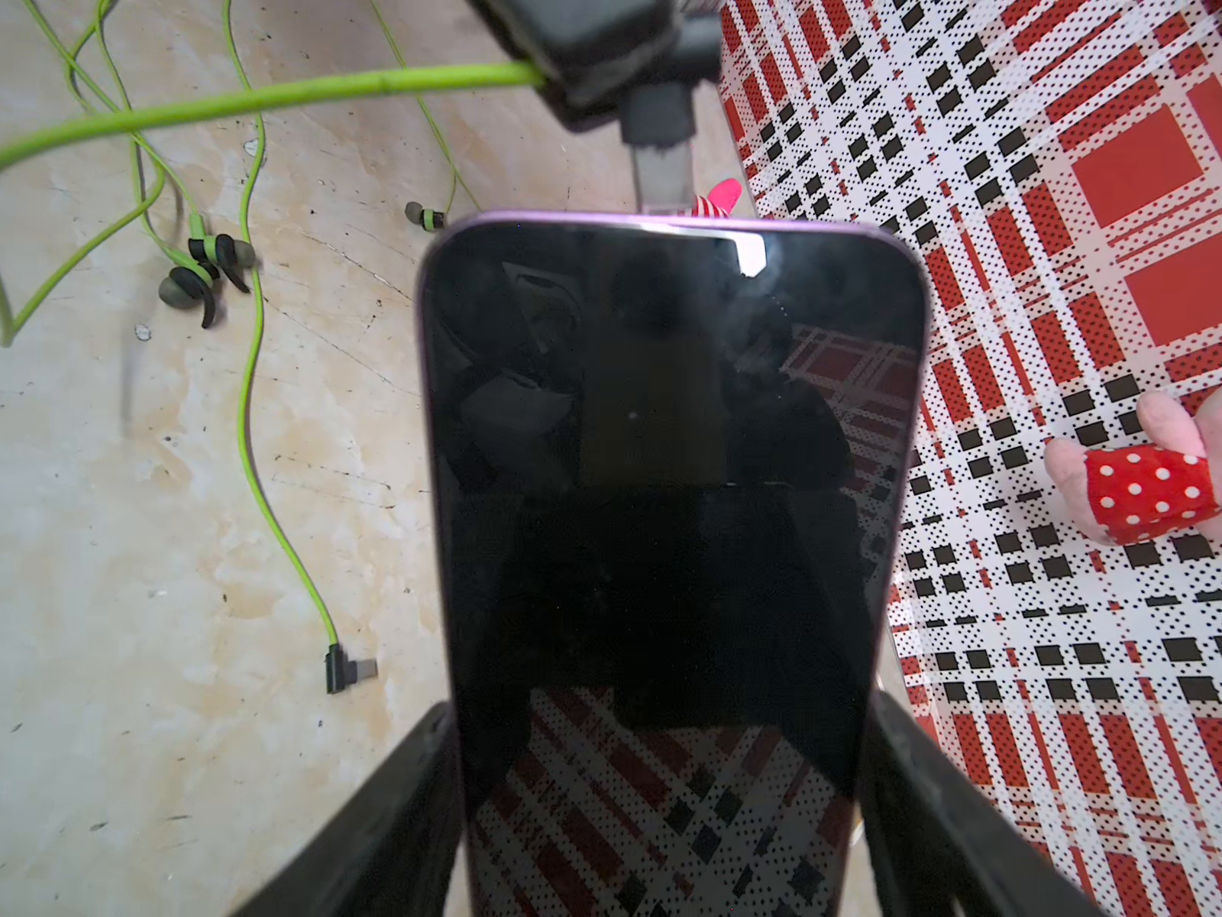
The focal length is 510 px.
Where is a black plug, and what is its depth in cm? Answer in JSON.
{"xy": [345, 670], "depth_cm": 24.5}
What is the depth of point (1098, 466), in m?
0.406
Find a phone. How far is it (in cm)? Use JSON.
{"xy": [671, 374], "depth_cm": 7.6}
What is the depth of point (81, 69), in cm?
24.9
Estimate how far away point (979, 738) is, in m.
0.569
